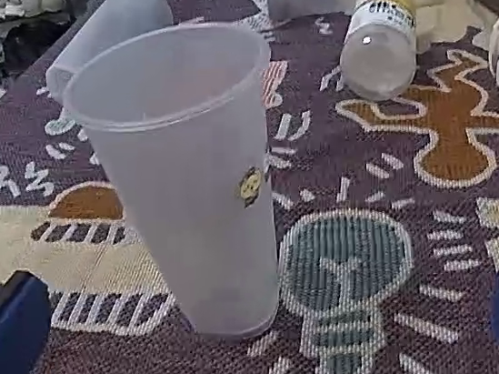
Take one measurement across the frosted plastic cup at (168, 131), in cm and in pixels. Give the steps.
Actual size: about 13.6 cm
Edges: (164, 29), (175, 298)
Size in pixels = sqrt((175 - 164)^2 + (298 - 29)^2) = 269 px
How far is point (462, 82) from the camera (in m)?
0.473
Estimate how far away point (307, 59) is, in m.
0.561
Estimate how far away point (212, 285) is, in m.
0.261
